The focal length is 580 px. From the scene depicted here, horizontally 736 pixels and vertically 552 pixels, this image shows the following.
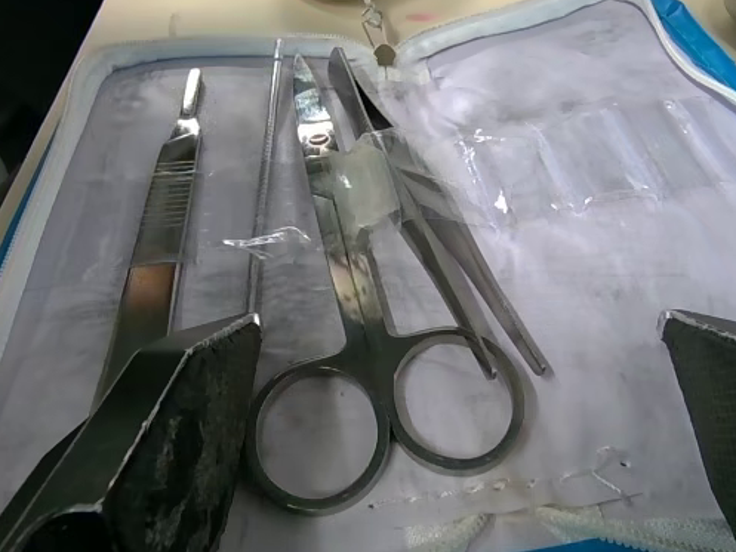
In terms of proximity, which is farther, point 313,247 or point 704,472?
point 313,247

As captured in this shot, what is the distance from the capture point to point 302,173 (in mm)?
138

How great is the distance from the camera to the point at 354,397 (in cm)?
9.8

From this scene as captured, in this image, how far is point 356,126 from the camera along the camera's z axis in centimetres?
14.9

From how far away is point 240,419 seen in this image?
9.1cm

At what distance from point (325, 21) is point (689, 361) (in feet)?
0.561

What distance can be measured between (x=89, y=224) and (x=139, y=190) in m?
0.016

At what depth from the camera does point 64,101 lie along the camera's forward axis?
159 mm

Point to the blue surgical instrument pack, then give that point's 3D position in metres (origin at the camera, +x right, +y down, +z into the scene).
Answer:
(643, 167), at (0.064, -0.025, 0.130)

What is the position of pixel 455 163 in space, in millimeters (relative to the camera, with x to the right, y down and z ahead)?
(21, -27, 136)

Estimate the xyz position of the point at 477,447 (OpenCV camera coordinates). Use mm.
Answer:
(17, 27, 90)

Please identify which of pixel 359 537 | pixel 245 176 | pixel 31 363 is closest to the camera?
pixel 359 537

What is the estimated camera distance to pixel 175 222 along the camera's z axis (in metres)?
0.129

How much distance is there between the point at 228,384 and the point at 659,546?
6.7 cm

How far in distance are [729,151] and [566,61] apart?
0.054 metres

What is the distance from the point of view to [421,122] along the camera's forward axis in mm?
150

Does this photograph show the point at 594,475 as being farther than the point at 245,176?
No

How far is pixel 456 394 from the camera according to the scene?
97mm
